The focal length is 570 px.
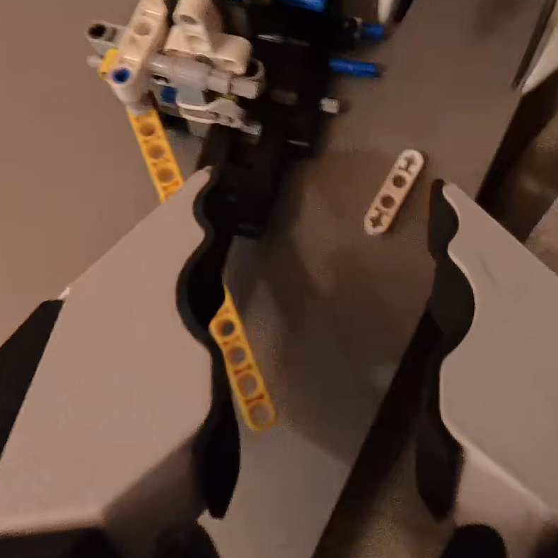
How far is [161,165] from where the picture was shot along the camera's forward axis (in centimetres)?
16.7

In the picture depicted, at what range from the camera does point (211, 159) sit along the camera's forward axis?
0.175 m

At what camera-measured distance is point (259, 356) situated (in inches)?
7.06

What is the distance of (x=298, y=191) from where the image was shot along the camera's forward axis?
18.8 centimetres

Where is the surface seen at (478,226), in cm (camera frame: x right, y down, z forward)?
(4.0, -1.1, 10.8)

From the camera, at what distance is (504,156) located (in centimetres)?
18.4

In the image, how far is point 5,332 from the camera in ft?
0.620

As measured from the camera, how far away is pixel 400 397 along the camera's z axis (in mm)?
173

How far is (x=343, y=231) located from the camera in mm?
184

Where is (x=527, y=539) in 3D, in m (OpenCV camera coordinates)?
(0.029, 0.030, 0.065)

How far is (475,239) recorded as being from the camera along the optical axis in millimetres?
105
